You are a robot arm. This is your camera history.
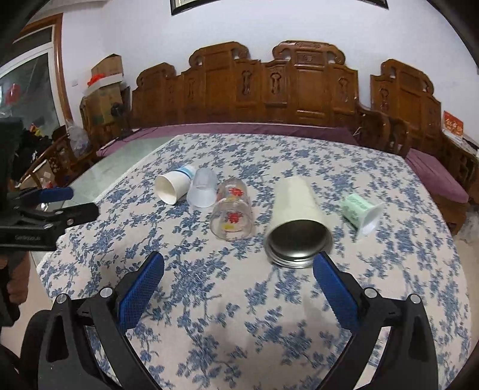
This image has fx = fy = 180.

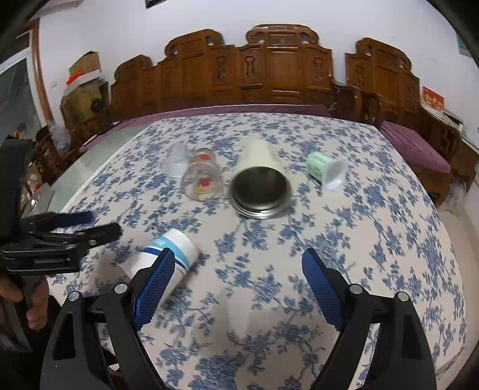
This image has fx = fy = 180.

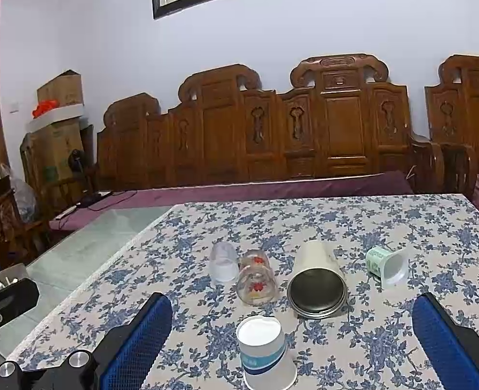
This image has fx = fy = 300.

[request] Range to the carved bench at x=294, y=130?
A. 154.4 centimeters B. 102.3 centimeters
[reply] A
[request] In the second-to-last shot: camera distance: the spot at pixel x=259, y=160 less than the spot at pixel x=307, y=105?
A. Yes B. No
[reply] A
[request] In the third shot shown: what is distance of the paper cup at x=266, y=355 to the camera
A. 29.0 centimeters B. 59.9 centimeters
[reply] A
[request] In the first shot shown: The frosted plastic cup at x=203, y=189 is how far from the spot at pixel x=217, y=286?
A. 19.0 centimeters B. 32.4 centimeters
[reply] A
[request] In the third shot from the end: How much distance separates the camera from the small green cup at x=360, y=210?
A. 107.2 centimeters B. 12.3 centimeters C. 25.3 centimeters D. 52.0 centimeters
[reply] C
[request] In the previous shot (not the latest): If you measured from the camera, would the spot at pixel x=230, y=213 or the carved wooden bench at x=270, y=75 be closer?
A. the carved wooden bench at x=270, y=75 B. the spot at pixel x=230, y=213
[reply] B
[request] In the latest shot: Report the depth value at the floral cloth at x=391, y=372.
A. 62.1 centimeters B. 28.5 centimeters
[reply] B
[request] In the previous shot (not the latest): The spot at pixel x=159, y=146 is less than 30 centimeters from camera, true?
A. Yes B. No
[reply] B
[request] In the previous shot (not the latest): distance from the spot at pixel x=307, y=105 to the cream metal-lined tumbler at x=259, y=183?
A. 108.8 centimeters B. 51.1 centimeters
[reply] A
